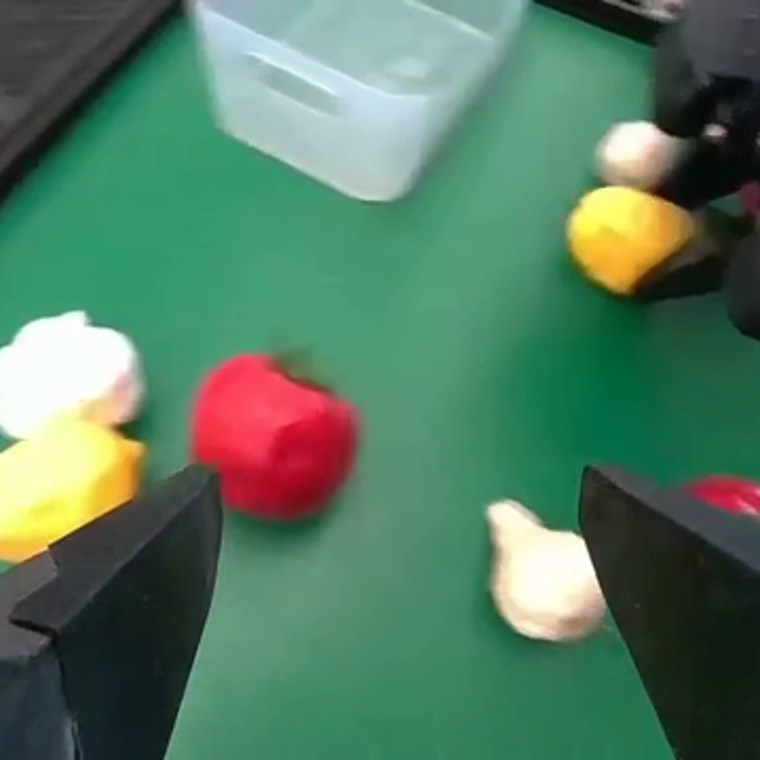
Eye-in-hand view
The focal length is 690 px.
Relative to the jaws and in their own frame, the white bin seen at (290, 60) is 36 mm to the left, 92 mm up and 263 mm forward.
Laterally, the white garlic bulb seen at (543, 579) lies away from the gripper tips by 68 mm to the right.
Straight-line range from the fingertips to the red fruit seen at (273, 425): 151 mm.
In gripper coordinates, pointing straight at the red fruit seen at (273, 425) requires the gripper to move down.
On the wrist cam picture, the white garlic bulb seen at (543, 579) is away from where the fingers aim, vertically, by 105 mm down.
